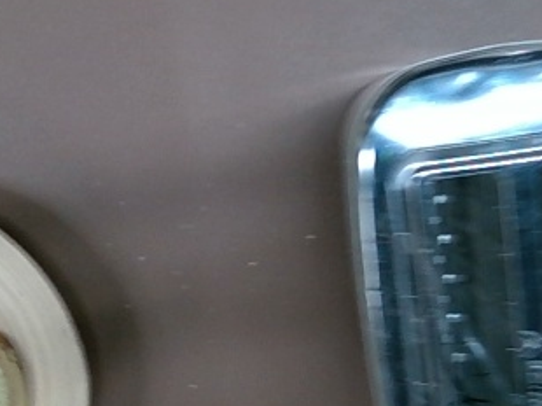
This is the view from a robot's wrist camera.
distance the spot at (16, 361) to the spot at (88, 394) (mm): 68
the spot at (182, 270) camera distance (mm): 523
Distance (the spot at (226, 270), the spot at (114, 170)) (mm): 114
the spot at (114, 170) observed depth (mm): 516
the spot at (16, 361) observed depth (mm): 520
